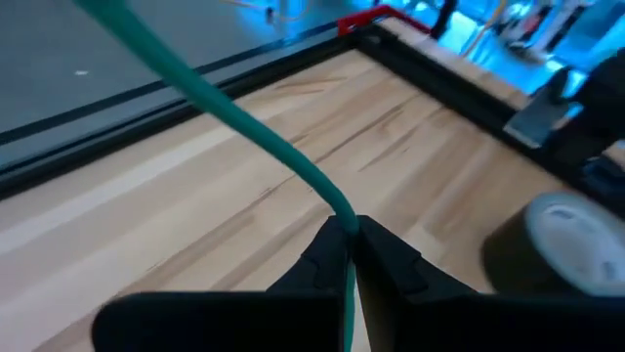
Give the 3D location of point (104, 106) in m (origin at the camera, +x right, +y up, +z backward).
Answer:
(-1.002, 0.347, -1.490)

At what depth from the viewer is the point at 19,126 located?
1329 mm

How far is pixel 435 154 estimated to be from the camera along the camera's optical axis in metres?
0.420

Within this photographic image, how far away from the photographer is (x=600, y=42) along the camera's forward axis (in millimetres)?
2573

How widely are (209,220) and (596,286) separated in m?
0.328

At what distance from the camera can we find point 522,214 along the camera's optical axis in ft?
0.951

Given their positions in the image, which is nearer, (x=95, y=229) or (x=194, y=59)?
(x=95, y=229)

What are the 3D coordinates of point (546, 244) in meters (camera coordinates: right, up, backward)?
(0.192, -0.055, -0.260)

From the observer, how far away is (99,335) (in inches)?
1.42

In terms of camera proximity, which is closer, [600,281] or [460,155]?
[600,281]

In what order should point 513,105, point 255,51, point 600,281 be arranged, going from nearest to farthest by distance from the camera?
point 600,281
point 513,105
point 255,51

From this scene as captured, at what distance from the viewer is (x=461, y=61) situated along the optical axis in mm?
580

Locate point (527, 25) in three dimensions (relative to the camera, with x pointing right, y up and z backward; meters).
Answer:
(1.741, 1.255, -2.562)

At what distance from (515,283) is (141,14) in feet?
8.225

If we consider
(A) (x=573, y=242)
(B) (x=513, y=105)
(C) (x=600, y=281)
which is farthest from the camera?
(B) (x=513, y=105)

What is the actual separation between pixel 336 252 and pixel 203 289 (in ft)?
0.735

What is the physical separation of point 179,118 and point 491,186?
0.396m

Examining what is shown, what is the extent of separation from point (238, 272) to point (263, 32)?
222.9 centimetres

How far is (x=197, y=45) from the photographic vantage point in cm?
195.1

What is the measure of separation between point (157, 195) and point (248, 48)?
1944mm

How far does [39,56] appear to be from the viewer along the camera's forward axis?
5.355 ft

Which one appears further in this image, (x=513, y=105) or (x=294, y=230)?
(x=513, y=105)

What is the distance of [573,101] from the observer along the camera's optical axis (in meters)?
0.393
